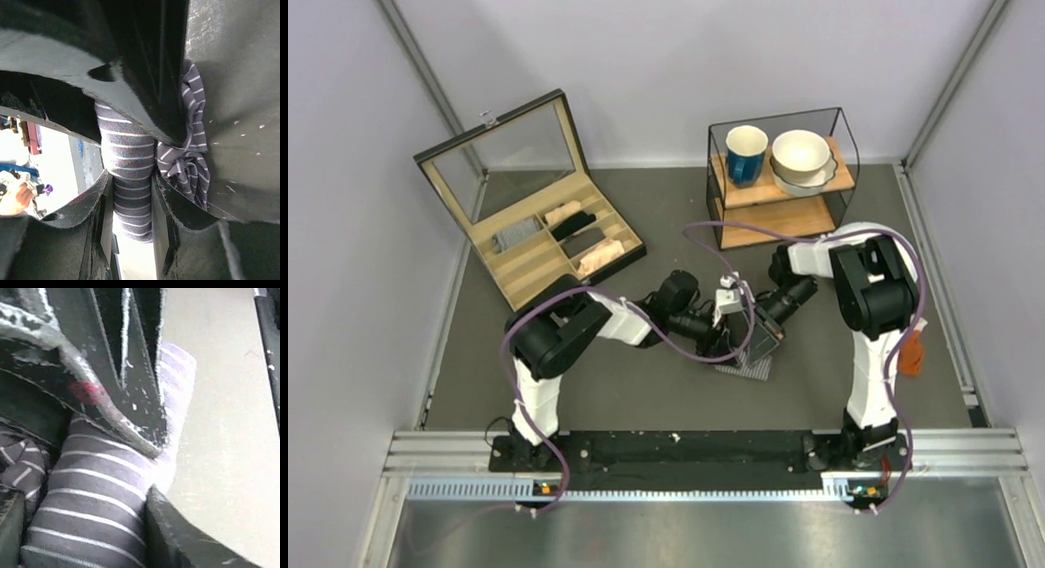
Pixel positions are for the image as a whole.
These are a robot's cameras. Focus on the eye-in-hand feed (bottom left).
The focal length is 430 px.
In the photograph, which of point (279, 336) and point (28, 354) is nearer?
point (28, 354)

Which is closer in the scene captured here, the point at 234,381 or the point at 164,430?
the point at 164,430

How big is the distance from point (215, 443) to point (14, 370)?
15.3cm

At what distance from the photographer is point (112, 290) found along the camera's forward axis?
0.342 ft

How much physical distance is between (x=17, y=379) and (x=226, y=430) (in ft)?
0.439

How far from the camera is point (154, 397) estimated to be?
0.439 feet

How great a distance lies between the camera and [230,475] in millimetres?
222

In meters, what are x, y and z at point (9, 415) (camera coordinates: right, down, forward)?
(-0.038, -0.004, 0.122)

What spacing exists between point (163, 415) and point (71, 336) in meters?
0.052

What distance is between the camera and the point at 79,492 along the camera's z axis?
0.123 m

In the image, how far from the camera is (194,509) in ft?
0.662

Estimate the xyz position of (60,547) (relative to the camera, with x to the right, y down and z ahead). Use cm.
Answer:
(-2.2, 3.3, 11.6)

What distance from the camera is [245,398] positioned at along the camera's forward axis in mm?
246

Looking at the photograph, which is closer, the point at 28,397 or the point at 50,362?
the point at 50,362

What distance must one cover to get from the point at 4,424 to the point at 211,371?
0.442ft

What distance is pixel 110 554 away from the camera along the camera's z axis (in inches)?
4.58

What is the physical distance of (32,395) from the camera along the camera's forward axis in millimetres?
130
